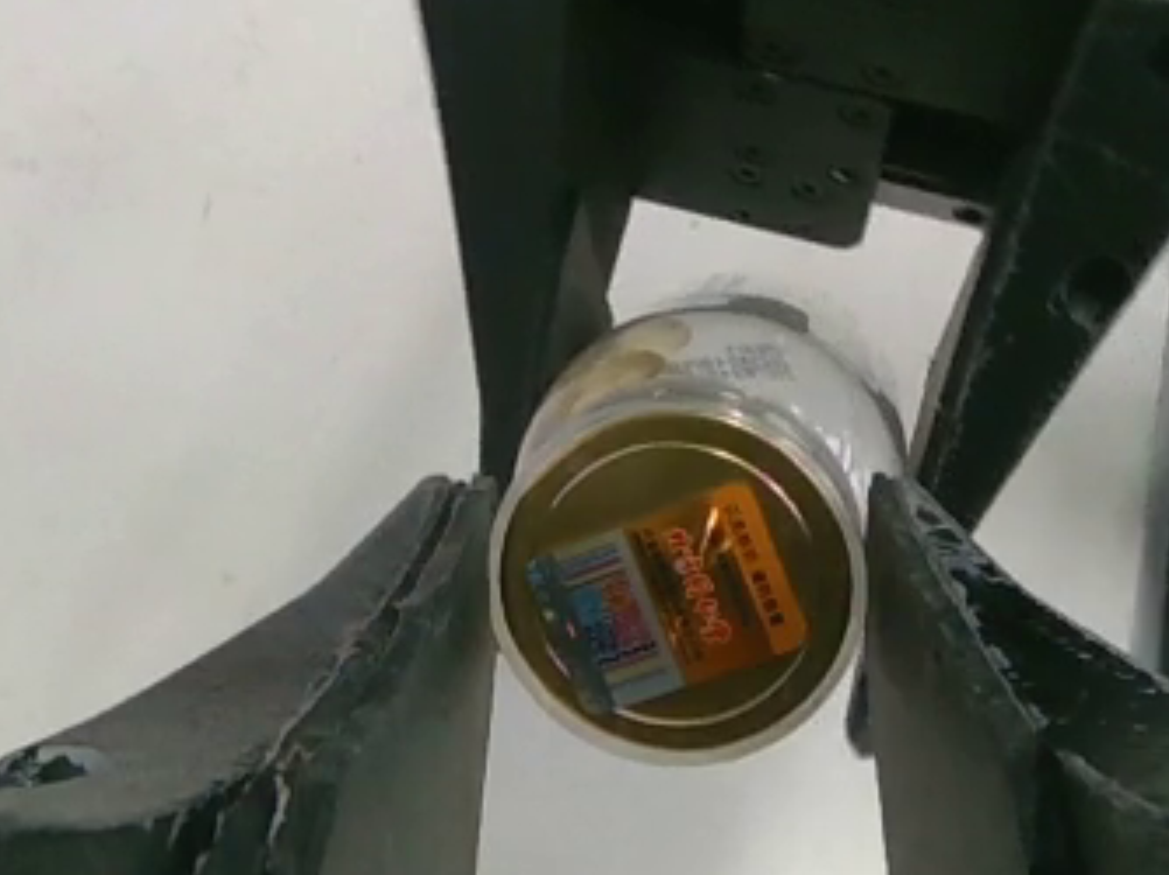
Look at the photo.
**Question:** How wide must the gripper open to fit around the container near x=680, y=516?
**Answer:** roughly 36 millimetres

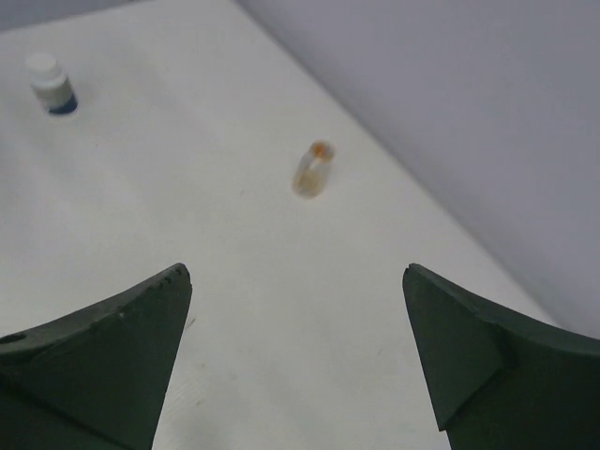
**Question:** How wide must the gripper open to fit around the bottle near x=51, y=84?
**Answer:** roughly 48 millimetres

